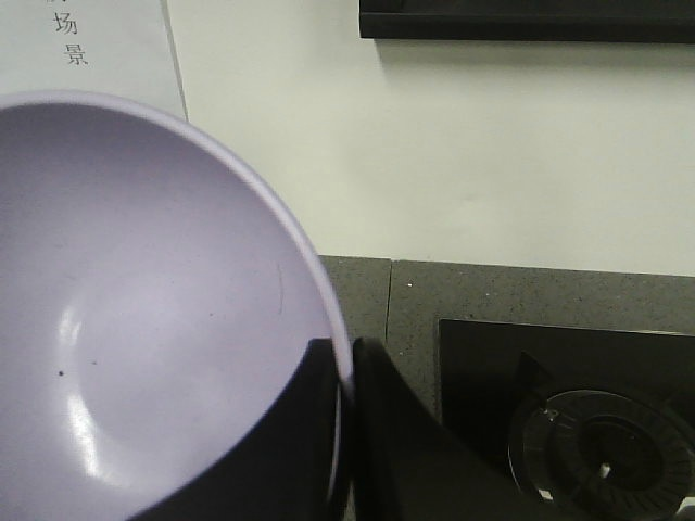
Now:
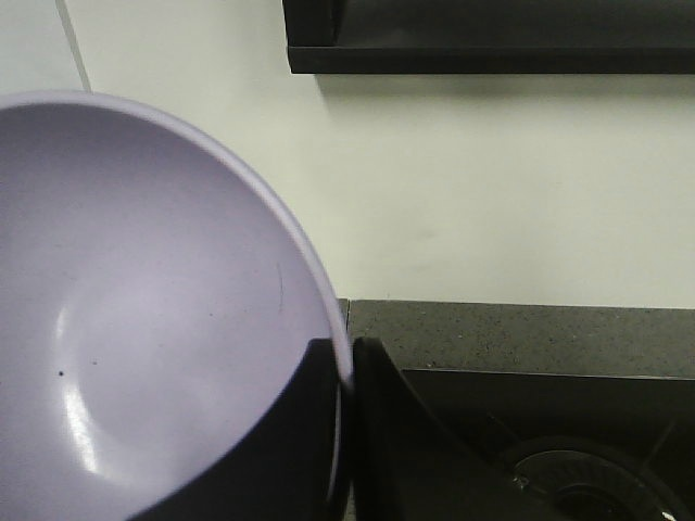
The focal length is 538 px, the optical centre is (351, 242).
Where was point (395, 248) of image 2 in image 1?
[438, 210]
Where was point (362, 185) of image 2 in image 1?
[411, 148]
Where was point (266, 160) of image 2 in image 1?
[326, 123]
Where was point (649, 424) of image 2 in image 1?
[672, 372]
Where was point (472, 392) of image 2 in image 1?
[507, 340]
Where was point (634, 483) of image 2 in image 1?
[656, 417]
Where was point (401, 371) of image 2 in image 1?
[440, 321]
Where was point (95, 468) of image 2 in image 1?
moved
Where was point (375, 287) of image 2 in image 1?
[416, 248]
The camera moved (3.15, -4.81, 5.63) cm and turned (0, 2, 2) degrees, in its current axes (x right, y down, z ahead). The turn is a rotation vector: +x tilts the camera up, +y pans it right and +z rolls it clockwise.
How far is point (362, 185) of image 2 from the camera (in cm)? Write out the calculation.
In image 1: (411, 148)
Lens distortion: small
Without the rotation = (411, 148) rotated by (0, -2, -2) degrees = (389, 147)
Disparity in y = 147 - 185 = -38 px
Pixels from centre = 147 - 242 = -95 px
Depth = (focal length · move down - pixels from centre · move ahead) / disparity = (538 · (-4.81) - (-95) · 5.63) / (-38) = (-2587.78 - (-534.85)) / (-38) = -2052.93 / (-38) = 54.0 cm
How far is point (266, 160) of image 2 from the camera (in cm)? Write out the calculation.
In image 1: (326, 123)
Lens distortion: small
Without the rotation = (326, 123) rotated by (0, -2, -2) degrees = (303, 124)
Disparity in x = 303 - 266 = 37 px
Pixels from centre = 303 - 351 = -48 px
Depth = (focal length · move right - pixels from centre · move ahead) / disparity = (538 · 3.15 - (-48) · 5.63) / 37 = (1694.7 - (-270.24)) / 37 = 1964.94 / 37 = 53.1 cm
